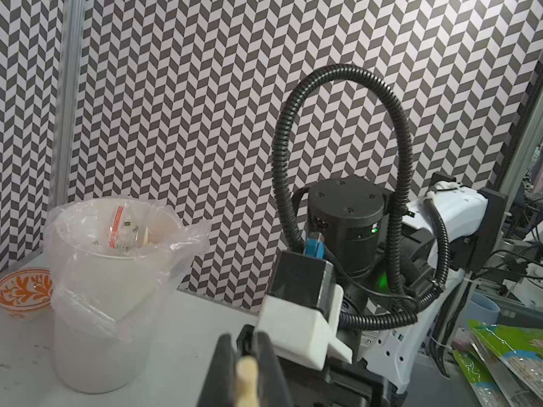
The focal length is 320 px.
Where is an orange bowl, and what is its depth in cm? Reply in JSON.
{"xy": [24, 288], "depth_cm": 61.8}
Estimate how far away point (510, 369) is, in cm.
62.1
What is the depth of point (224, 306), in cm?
74.9
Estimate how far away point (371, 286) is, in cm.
27.5
